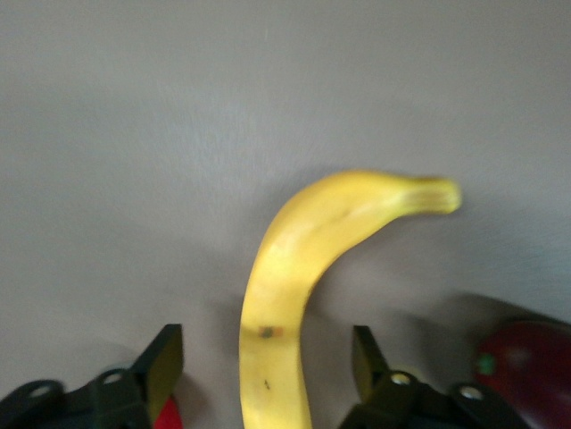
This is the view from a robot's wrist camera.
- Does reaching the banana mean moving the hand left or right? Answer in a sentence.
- The answer is right.
